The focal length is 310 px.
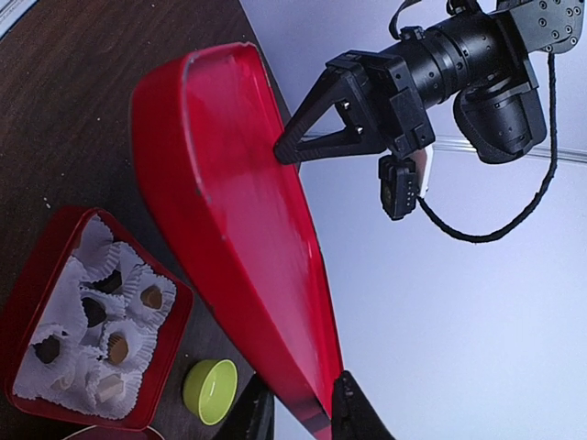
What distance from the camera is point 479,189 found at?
74.1cm

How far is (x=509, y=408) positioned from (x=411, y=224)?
53.1 cm

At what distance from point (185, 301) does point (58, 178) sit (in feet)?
0.666

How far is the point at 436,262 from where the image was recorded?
70.2 centimetres

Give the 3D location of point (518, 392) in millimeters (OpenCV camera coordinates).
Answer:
(512, 406, 515)

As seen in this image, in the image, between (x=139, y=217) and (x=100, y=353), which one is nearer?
(x=100, y=353)

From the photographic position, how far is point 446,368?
596 mm

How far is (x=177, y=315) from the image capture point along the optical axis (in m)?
0.345

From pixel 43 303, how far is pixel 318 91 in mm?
249

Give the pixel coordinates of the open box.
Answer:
[24,302]

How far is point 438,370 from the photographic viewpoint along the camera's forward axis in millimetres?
598

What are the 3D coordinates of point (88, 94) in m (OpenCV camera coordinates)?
(-0.207, -0.121, 0.242)

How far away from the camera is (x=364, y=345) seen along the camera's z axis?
0.667 meters

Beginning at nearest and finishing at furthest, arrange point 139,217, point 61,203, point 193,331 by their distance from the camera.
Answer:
point 61,203
point 139,217
point 193,331

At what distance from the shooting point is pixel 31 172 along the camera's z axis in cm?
19.7

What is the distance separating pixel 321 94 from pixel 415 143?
0.069 metres

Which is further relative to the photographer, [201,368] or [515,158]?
[201,368]

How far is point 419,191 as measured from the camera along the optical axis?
24.4cm
